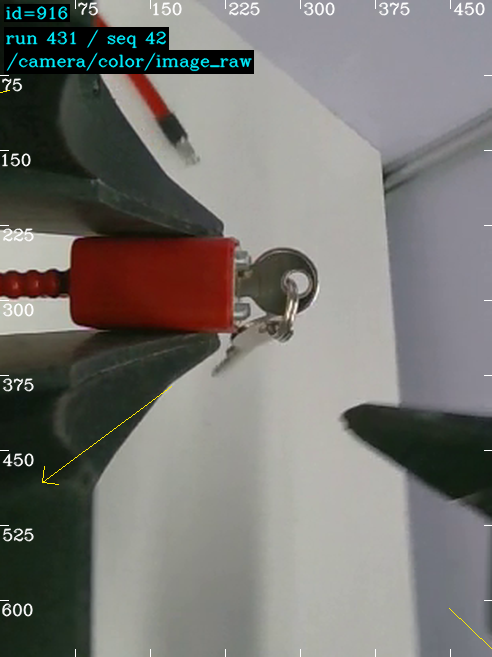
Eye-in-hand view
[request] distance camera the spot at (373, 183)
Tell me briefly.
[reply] Roughly 785 mm from the viewpoint.
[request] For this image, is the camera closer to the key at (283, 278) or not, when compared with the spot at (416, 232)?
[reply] yes
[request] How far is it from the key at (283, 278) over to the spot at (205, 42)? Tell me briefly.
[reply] Close to 575 mm.
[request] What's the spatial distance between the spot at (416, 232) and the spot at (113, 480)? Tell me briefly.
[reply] Estimated: 554 mm.
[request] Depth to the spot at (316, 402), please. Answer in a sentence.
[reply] Its depth is about 570 mm.
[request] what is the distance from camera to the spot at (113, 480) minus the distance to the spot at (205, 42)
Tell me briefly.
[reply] Roughly -217 mm.
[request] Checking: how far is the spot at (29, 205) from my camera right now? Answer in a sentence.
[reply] The spot at (29, 205) sits about 86 mm away.
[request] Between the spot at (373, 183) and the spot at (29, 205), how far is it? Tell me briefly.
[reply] ~746 mm
